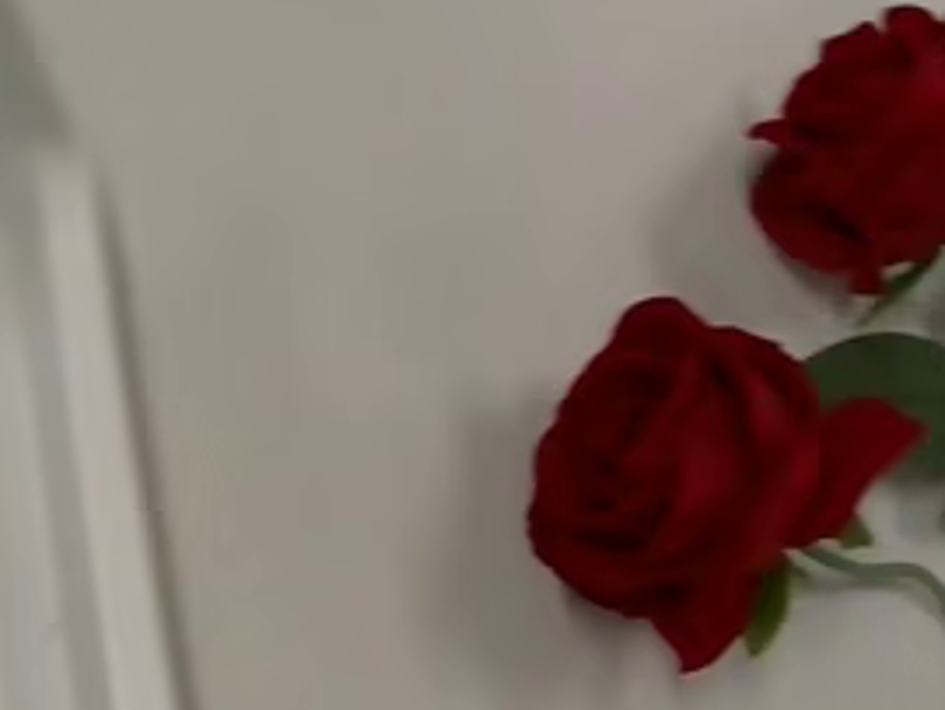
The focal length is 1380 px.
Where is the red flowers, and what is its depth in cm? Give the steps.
Pixel: (687, 470)
Opposite edges: (600, 606), (789, 354)
Size in the image = √((789 − 600)² + (606 − 354)²) = 315 px
True size ≈ 7.9 cm
Distance from the camera = focal length × true size ÷ size in the image = 1380 × 7.9 ÷ 315 = 34.6 cm
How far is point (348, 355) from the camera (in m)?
0.381
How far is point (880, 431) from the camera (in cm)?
33.5
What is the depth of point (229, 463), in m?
0.363
